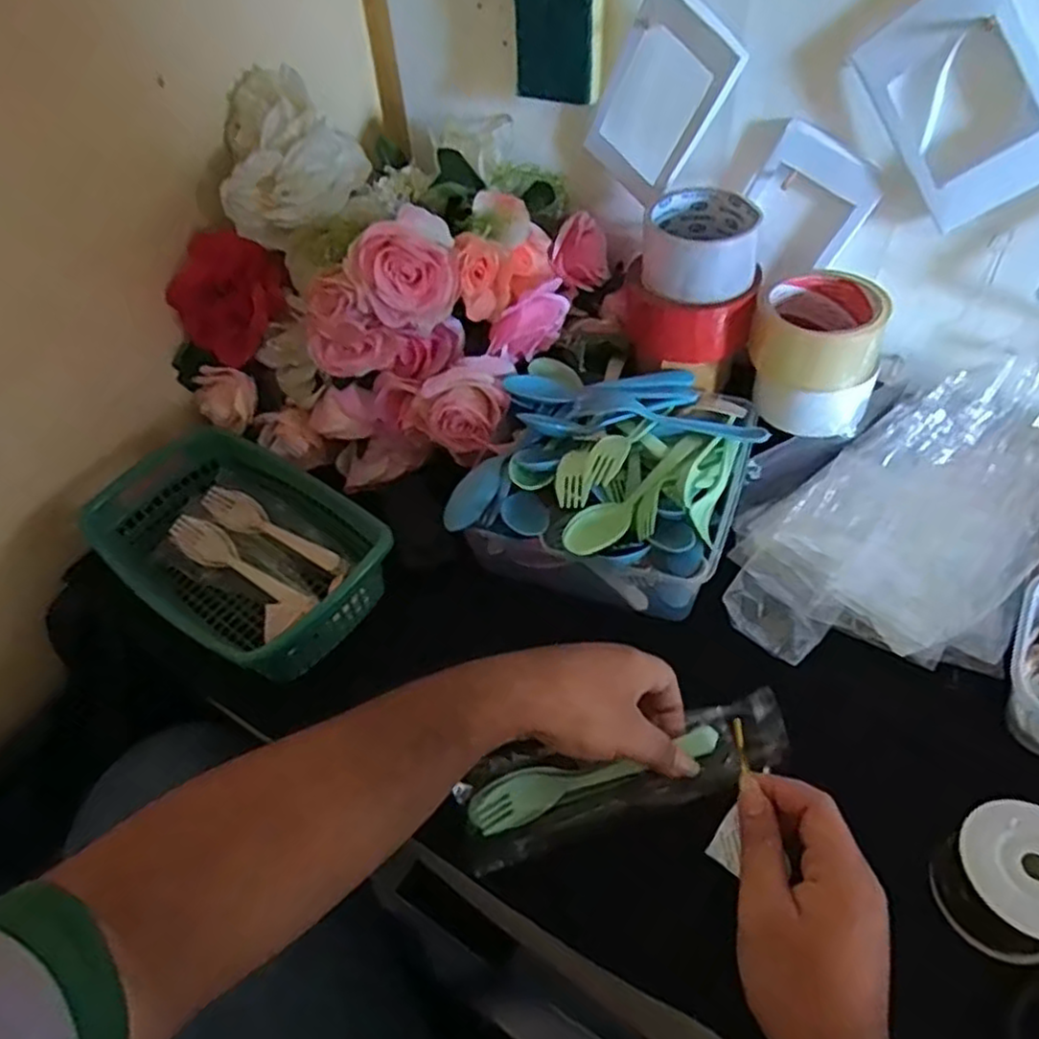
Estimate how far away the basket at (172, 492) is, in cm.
57.3
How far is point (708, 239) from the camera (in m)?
0.537
